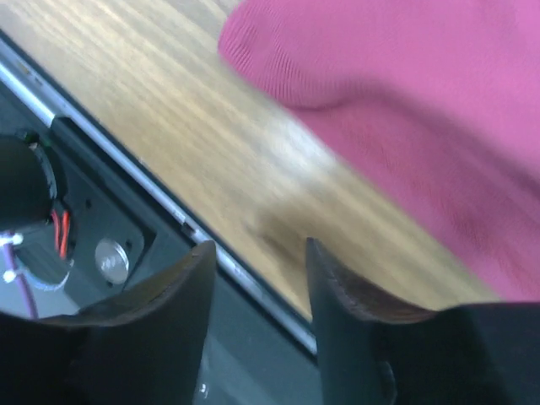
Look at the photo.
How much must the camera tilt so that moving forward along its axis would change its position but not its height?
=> about 61 deg
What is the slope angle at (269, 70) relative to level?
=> about 2 deg
